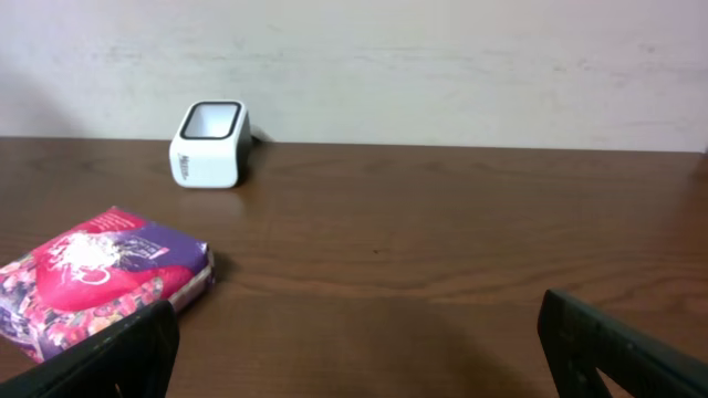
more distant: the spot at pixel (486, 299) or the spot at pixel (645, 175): the spot at pixel (645, 175)
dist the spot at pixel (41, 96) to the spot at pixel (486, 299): 30 in
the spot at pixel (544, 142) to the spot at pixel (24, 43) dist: 34 in
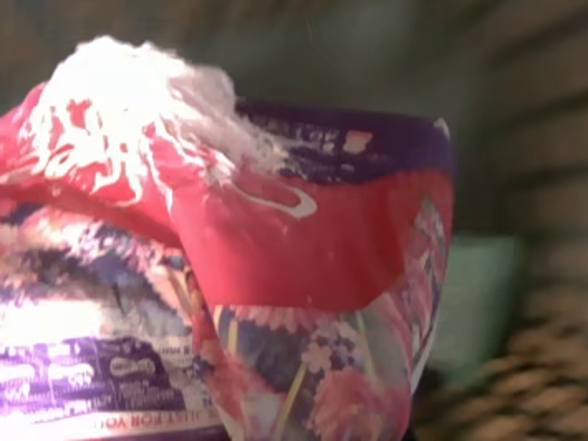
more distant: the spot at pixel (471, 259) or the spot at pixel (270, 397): the spot at pixel (471, 259)
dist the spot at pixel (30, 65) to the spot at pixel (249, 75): 5 in
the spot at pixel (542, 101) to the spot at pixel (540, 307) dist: 5 in
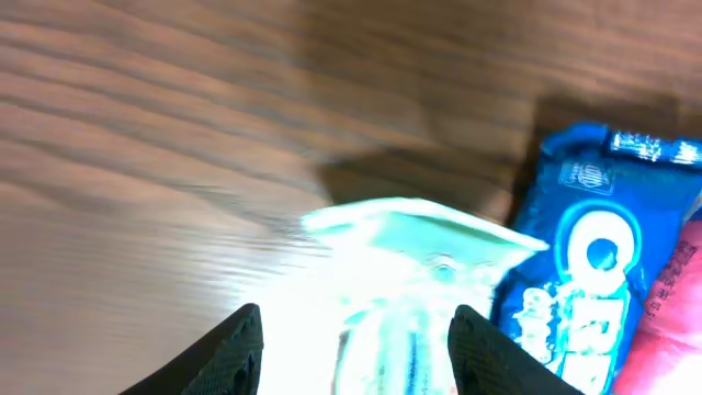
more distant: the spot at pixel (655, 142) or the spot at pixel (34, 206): the spot at pixel (34, 206)
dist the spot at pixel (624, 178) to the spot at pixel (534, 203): 1 in
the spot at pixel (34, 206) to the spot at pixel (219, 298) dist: 3 in
